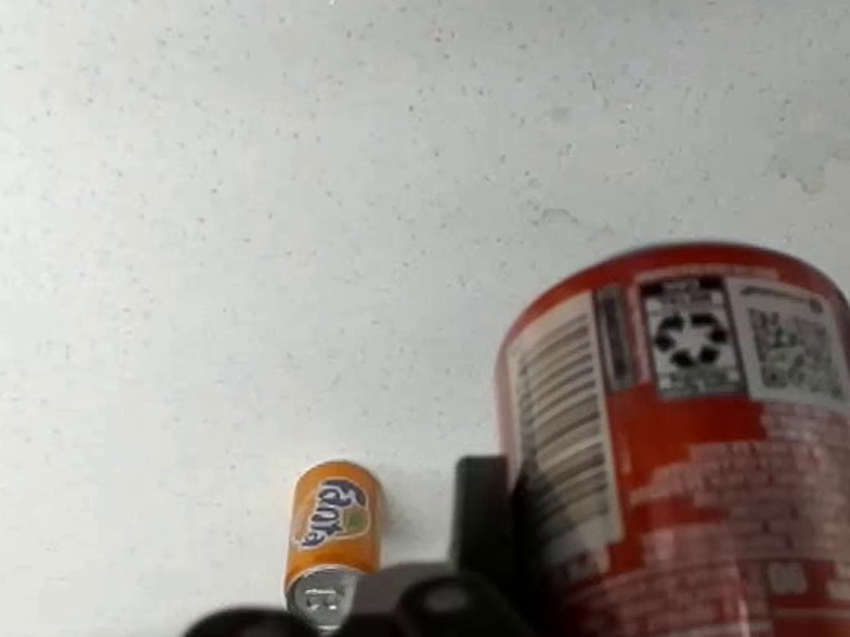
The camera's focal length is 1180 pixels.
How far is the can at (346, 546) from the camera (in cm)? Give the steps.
Physical size ≈ 5.3 cm
Opposite edges: (289, 541), (378, 549)
Size in pixels = √((378 - 289)² + (549 - 541)²) = 89 px
Distance from the camera = focal length × physical size / size in pixels = 1180 × 5.3 / 89 = 70.3 cm
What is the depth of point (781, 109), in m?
0.65
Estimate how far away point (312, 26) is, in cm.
61.4
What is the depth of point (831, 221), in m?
0.69
